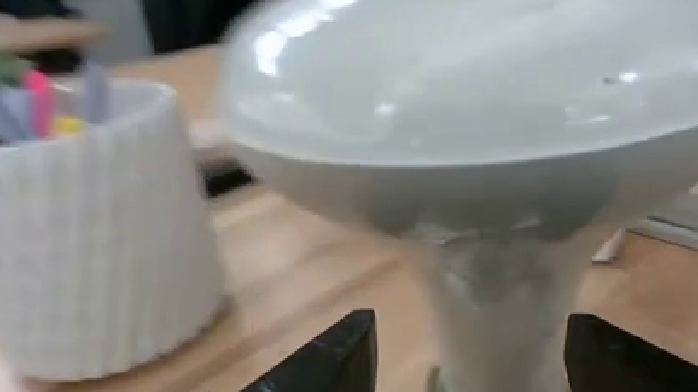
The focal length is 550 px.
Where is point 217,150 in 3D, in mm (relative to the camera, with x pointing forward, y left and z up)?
(572, 129, 44)

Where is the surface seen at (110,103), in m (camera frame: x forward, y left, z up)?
(0.320, 0.129, 0.050)

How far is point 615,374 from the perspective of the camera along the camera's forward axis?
0.08 metres

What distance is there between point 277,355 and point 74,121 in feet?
0.46

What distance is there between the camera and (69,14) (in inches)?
117.82

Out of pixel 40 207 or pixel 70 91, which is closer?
pixel 40 207

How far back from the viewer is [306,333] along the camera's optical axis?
29.3 cm

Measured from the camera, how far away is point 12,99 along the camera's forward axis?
1.000ft

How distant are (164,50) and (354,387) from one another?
1833 mm

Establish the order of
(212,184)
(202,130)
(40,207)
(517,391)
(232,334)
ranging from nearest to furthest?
(517,391) < (40,207) < (232,334) < (212,184) < (202,130)

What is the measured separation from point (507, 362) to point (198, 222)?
0.697 ft

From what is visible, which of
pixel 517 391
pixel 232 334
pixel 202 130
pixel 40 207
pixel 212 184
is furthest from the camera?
pixel 202 130

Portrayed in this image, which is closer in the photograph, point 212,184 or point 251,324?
point 251,324

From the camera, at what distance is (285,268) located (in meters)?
0.36

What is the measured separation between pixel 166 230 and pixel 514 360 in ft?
0.66

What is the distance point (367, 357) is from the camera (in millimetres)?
90

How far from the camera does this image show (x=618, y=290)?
0.29m

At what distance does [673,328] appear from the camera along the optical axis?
0.26 metres

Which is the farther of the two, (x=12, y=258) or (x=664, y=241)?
(x=664, y=241)

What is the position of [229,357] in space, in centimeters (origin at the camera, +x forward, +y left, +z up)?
(28.4, 6.0, -8.3)

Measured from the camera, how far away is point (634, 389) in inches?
2.76

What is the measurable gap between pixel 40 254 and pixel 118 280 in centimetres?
3.3

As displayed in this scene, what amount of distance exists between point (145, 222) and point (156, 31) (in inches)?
64.57
